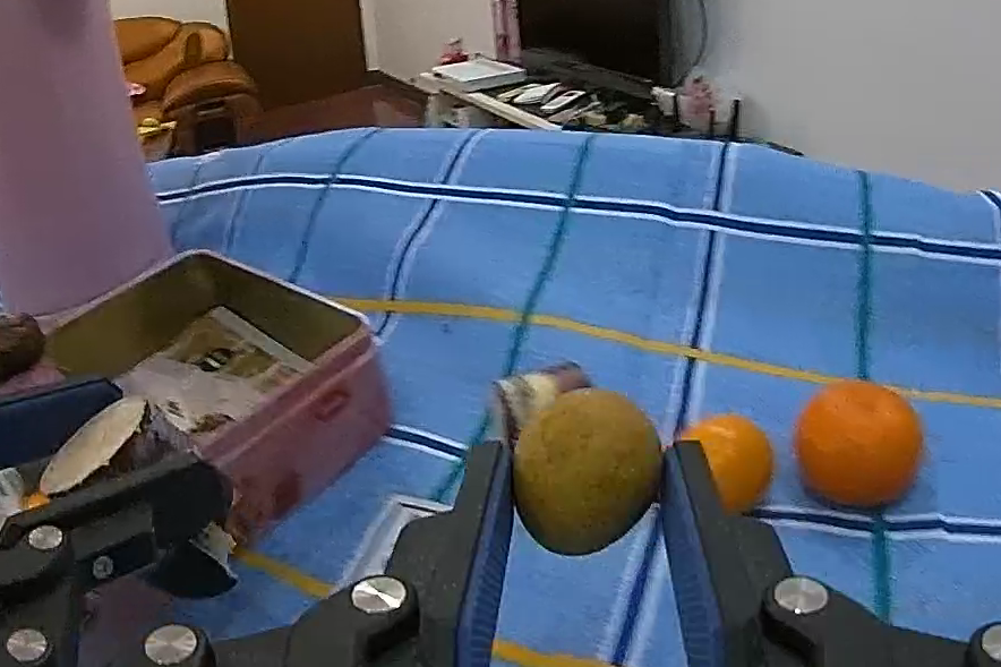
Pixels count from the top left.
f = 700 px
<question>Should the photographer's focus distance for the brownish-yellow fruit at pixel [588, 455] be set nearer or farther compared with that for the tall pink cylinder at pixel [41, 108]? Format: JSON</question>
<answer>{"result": "nearer"}</answer>
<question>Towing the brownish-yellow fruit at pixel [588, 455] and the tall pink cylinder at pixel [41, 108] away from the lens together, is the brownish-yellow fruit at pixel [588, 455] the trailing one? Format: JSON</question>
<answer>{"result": "yes"}</answer>
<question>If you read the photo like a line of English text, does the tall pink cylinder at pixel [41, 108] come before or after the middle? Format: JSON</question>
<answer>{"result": "before"}</answer>
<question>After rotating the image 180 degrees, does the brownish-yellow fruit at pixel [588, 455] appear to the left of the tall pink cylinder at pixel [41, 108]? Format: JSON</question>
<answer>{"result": "yes"}</answer>
